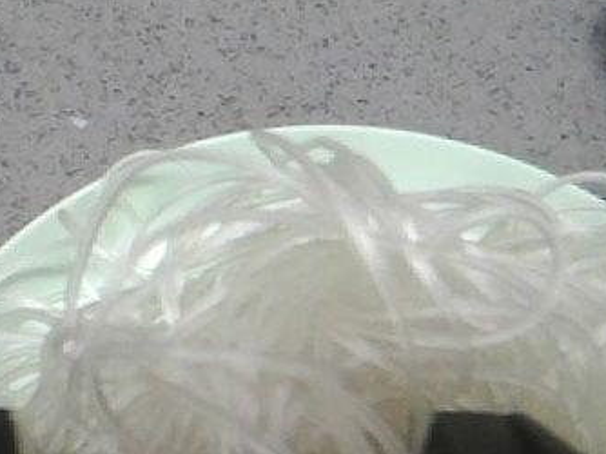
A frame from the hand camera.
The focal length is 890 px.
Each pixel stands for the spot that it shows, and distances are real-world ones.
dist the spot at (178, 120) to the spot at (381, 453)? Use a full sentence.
The straight-line distance between the spot at (178, 120) and the spot at (381, 453) is 12.7 cm.

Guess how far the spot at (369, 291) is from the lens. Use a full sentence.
As far as I can tell, the spot at (369, 291) is 15.3 cm from the camera.

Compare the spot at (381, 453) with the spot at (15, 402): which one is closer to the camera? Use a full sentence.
Of the spot at (15, 402) and the spot at (381, 453), the one nearer the lens is the spot at (381, 453).

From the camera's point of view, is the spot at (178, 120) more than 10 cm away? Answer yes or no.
yes

